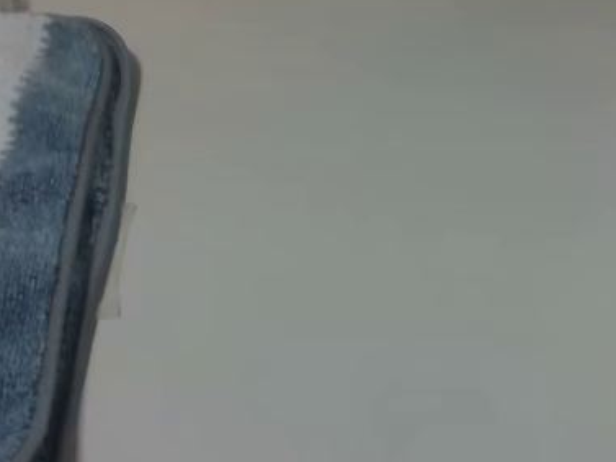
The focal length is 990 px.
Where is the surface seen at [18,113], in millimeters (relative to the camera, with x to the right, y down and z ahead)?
(-149, -60, 539)

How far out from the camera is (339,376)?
1.479 feet

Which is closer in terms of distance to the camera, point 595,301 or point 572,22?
point 595,301

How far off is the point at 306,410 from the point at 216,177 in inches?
6.17

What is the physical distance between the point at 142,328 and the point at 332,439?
10.6 centimetres

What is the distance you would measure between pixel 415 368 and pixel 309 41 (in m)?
0.254

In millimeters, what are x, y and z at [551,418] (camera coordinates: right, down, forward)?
(109, 84, 436)

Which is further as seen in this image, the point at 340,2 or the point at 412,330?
the point at 340,2

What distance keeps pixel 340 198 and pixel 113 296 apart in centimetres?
13.0

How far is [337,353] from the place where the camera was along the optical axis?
1.508 ft

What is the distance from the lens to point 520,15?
25.83 inches

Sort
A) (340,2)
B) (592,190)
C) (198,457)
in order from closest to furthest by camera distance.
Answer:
(198,457) < (592,190) < (340,2)

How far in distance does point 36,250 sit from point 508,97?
0.288 metres

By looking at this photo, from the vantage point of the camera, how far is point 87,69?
22.35 inches

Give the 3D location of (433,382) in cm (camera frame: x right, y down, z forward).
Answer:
(5.7, 6.9, 44.9)

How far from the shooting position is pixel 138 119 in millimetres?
570

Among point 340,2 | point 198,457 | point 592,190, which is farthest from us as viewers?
point 340,2

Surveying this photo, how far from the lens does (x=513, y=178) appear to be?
0.546 metres

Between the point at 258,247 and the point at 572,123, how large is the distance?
20.8cm

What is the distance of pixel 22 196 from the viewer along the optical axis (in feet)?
1.639

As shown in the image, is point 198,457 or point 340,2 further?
point 340,2

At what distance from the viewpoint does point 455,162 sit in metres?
0.554

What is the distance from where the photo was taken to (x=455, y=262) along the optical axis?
1.645 ft
